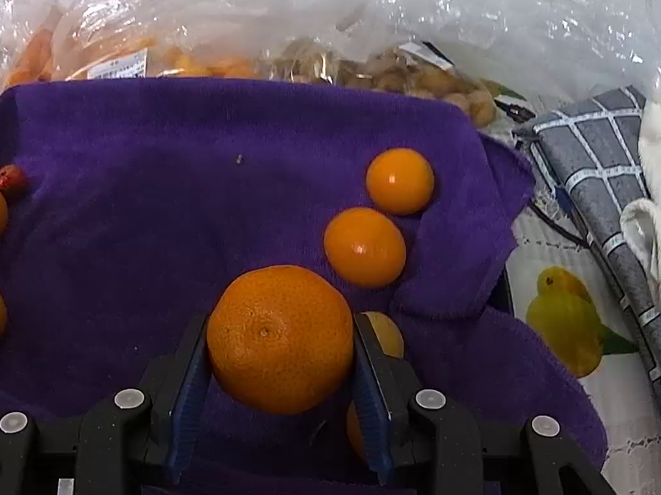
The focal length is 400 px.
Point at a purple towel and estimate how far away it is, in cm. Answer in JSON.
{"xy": [169, 173], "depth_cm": 22.0}
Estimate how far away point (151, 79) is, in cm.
23.3
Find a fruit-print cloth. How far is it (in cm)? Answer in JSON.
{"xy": [560, 275], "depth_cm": 17.3}
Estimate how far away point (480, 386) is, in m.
0.119
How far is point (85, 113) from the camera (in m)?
0.243
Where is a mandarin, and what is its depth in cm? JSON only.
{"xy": [280, 338], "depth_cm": 9.5}
